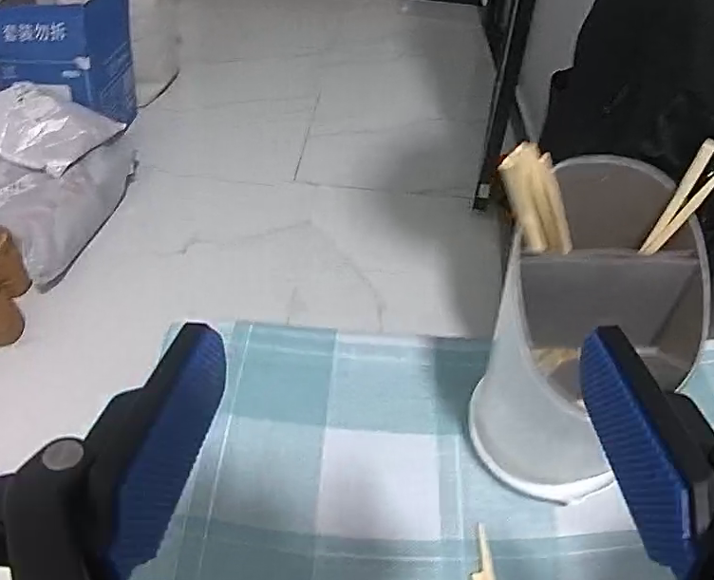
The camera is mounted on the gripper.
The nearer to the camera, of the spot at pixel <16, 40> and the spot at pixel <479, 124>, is the spot at pixel <16, 40>.
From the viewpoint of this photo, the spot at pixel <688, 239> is 281 mm away.
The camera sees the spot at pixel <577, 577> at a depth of 297 mm.
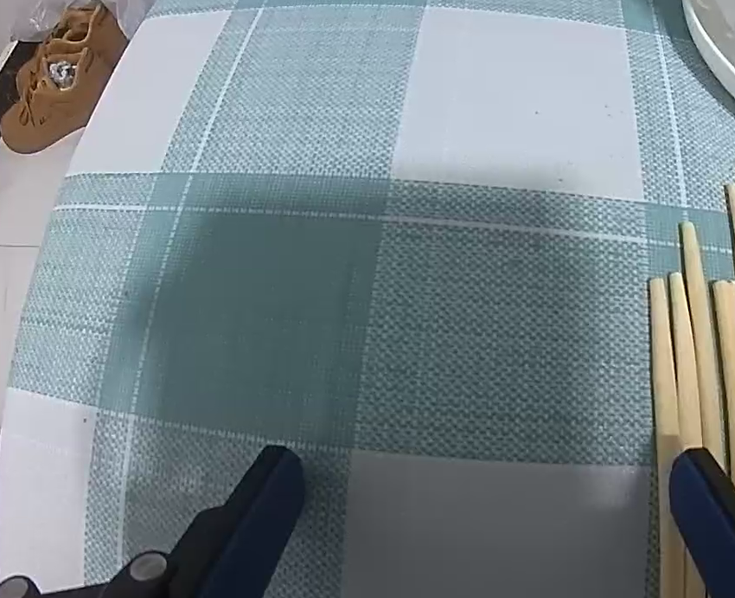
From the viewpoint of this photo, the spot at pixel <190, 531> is 83 mm away.
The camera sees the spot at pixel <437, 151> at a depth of 144 mm.
